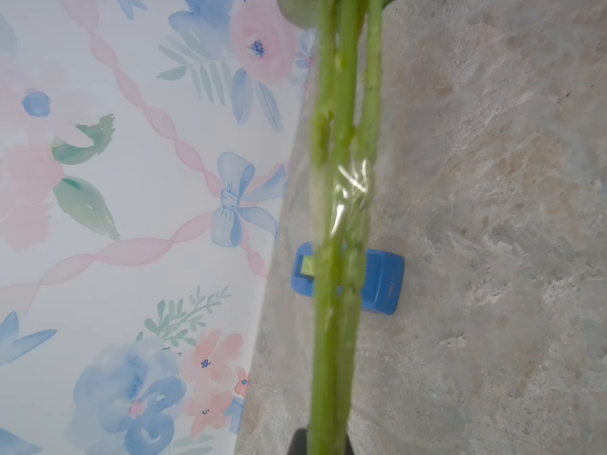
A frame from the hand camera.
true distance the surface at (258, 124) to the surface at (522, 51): 40.1 cm.
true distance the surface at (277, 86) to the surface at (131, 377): 48.3 cm.
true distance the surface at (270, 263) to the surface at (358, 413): 30.3 cm.
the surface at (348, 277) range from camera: 6.9 cm.
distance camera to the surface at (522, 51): 25.4 cm.
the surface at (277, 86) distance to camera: 59.7 cm.
